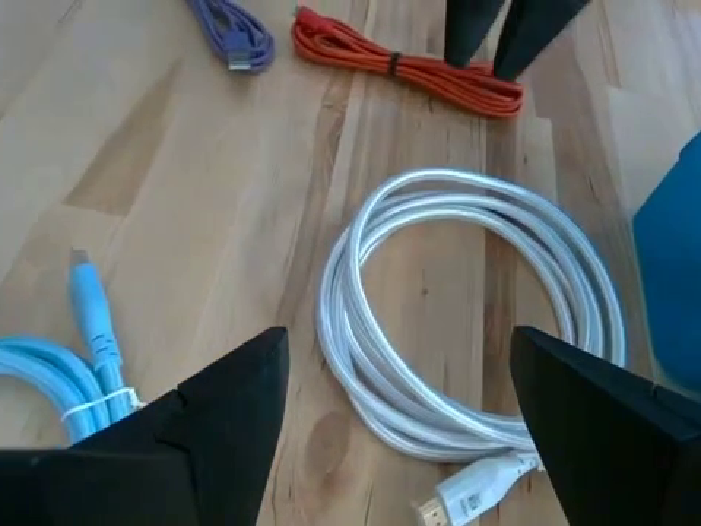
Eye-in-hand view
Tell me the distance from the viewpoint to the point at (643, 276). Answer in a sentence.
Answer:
As far as I can tell, the point at (643, 276) is 25.3 cm from the camera.
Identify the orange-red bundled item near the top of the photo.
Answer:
A bundled cable
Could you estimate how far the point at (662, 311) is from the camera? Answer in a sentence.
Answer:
The camera is separated from the point at (662, 311) by 23.3 cm.
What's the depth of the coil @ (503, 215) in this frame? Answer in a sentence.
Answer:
The coil @ (503, 215) has a depth from the camera of 25.6 cm.
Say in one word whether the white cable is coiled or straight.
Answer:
Coiled
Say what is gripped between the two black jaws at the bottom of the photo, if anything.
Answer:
Nothing, the jaws are apart
